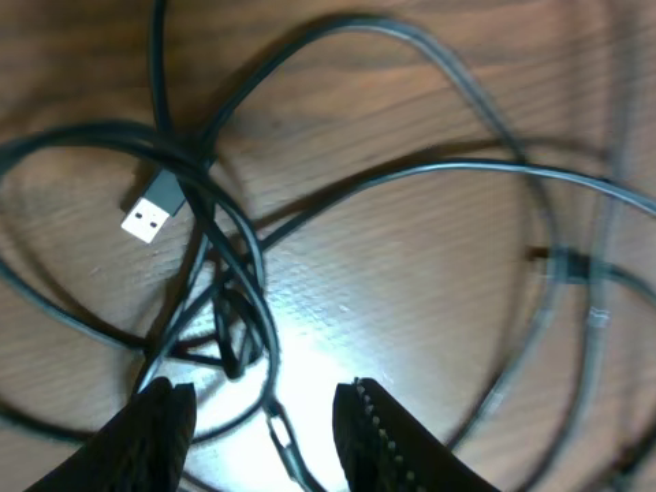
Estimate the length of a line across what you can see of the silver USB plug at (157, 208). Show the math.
Physical span ≈ 1.3 cm
Edge pixels: (141, 196), (170, 218)
Span in the image = sqrt((170 - 141)^2 + (218 - 196)^2) = 36 px
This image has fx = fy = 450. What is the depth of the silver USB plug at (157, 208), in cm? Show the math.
Distance = focal length * physical span / span in the image = 450 * 1.3 / 36 = 16.2 cm
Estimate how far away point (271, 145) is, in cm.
16.1
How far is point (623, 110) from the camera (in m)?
0.181
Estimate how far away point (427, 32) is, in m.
0.160
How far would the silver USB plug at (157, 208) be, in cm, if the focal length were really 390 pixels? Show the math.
Distance = focal length * physical span / span in the image = 390 * 1.3 / 36 = 14.1 cm
